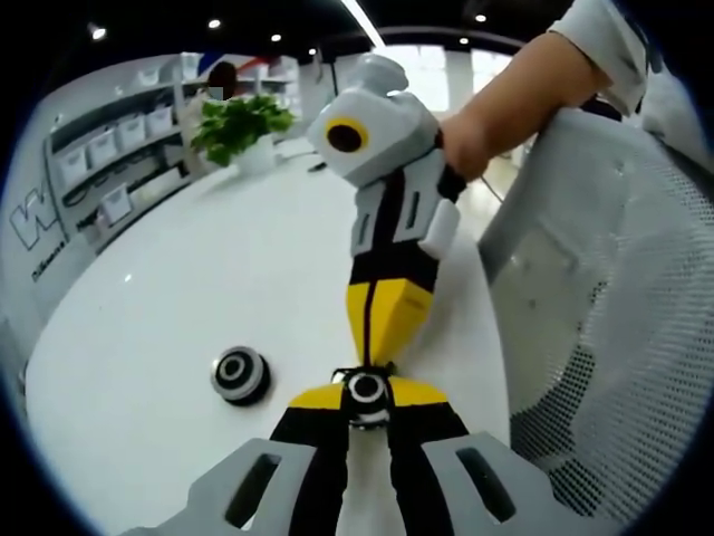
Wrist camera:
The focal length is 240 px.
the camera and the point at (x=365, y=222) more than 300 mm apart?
no
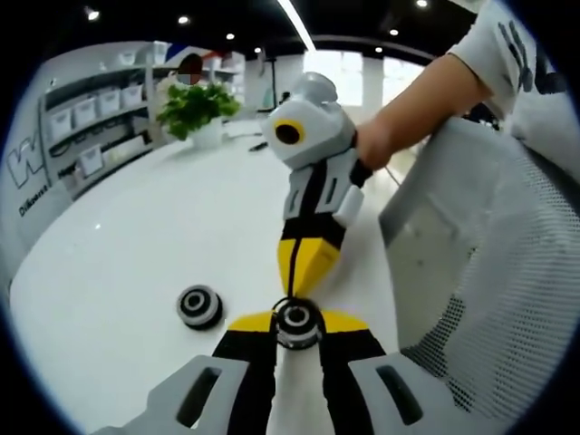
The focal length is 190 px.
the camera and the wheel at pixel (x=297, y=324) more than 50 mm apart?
yes
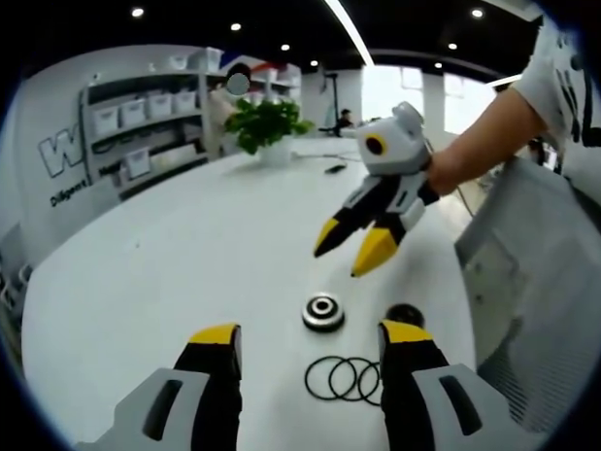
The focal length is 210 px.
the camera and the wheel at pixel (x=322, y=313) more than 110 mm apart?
yes
